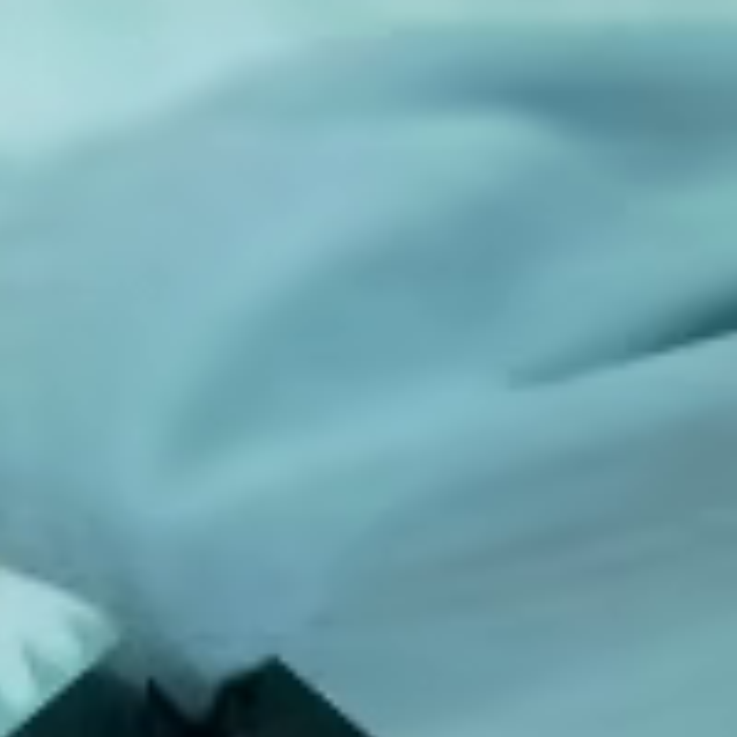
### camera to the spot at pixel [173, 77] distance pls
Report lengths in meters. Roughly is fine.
0.61 m

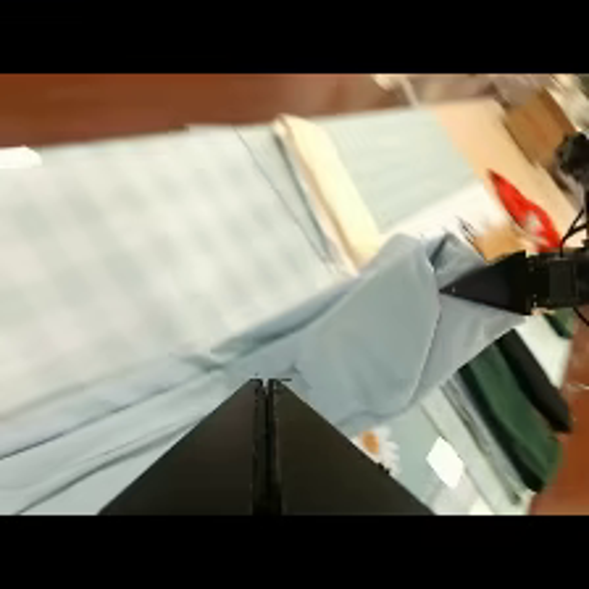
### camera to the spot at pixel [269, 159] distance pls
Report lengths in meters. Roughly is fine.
1.03 m

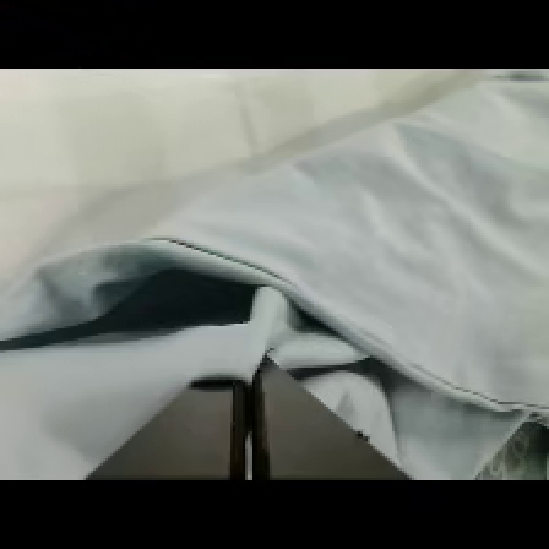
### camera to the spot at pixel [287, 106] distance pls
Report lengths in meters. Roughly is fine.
0.28 m

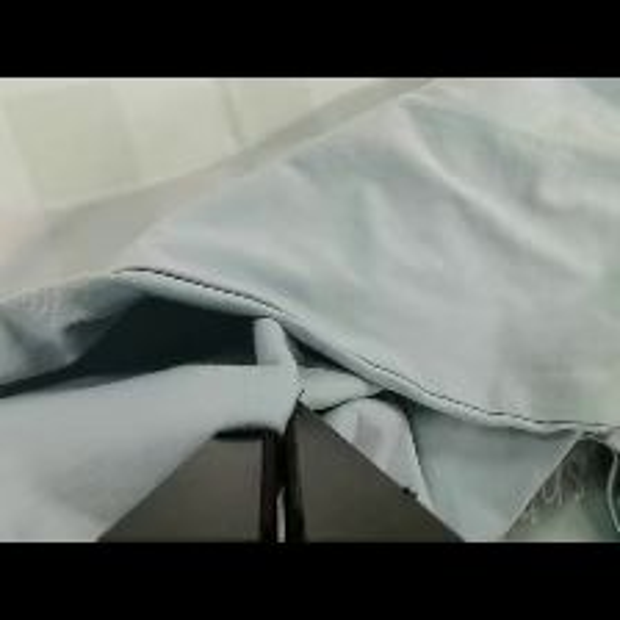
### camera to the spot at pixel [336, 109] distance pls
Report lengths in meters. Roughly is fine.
0.28 m

